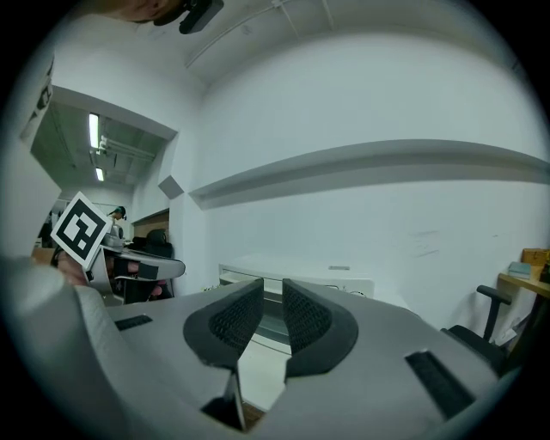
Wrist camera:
How far from the camera would you say the spot at column 364, row 259 is? Roughly is fine. Spell it out.
Fifty-six centimetres
please estimate depth for the spot at column 379, row 189
Roughly is fine. Spell it out.
Fifty-five centimetres
How far is the spot at column 166, row 173 away from the spot at column 364, row 259? Roughly is fine. Spell it out.
One hundred sixty-eight centimetres
distance from camera to the spot at column 218, row 209? Roughly is fine. Spell it out.
One hundred six centimetres
What's the depth to the spot at column 215, row 299? Roughly is fine. Spell it out.
Seven centimetres
